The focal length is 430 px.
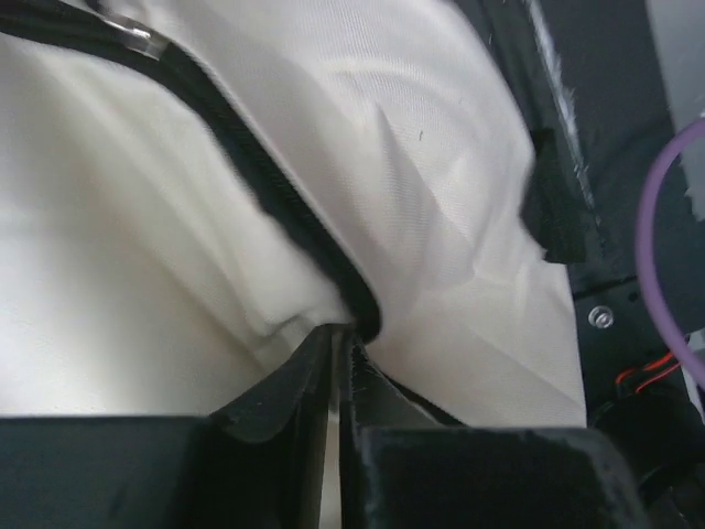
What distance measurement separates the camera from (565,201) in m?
0.232

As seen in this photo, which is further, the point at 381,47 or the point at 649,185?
the point at 649,185

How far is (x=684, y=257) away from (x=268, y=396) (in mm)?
255

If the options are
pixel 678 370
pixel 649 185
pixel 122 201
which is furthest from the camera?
pixel 678 370

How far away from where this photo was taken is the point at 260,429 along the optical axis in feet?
0.222

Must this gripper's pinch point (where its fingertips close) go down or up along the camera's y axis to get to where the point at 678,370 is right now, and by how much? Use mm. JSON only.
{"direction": "down", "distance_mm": 38}

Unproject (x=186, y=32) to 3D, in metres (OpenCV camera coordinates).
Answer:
(-0.063, -0.086, 0.156)

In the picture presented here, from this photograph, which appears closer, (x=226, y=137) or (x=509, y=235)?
(x=226, y=137)

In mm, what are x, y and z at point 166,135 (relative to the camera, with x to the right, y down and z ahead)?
(-71, -49, 157)

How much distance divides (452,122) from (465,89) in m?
0.014

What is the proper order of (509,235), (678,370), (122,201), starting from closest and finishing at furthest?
(122,201) → (509,235) → (678,370)

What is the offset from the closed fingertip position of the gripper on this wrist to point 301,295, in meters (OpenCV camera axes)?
(-0.013, -0.014, 0.010)

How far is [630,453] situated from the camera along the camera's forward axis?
0.769 ft

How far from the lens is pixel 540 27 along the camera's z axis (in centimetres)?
20.9

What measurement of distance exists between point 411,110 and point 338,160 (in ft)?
0.117

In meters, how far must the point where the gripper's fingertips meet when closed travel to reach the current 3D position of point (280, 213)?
0.050

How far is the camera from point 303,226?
15.9cm

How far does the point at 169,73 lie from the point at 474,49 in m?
0.119

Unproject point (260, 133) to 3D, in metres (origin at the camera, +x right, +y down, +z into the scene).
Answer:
(-0.037, -0.050, 0.159)

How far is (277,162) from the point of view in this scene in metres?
0.160

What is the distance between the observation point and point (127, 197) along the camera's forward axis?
15.6cm

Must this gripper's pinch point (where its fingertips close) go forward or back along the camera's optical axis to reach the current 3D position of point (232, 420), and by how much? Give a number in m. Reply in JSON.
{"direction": "back", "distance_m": 0.076}

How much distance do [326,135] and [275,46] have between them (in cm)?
3.8

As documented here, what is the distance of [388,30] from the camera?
16.5 cm

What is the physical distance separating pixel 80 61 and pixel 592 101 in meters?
0.229

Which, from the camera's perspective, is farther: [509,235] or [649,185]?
[649,185]

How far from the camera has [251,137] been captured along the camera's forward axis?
0.518 feet
